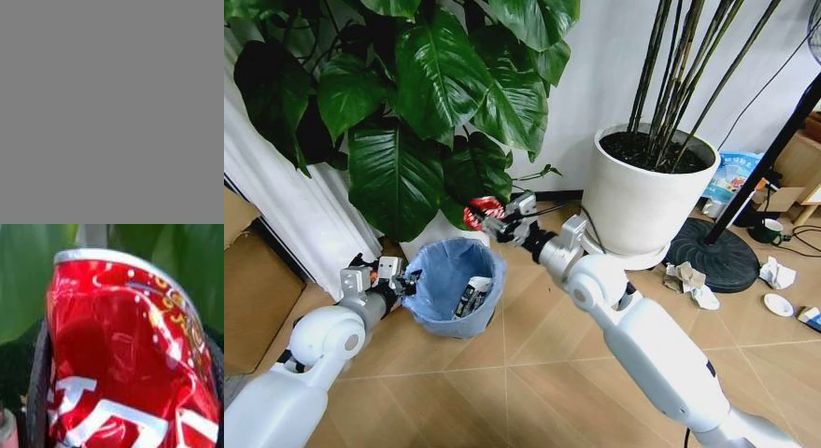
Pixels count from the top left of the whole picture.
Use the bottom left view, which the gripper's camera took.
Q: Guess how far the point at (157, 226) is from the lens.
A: Depth: 262 millimeters.
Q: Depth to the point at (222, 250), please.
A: Somewhere near 241 millimeters.
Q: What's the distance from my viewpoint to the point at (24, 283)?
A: Estimated at 218 millimeters.
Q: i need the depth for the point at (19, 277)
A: Close to 221 millimeters.
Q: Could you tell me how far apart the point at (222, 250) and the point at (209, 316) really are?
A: They're about 39 millimeters apart.
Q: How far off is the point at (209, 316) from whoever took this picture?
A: The depth is 261 millimeters.
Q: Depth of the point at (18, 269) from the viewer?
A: The point at (18, 269) sits about 222 millimeters away.
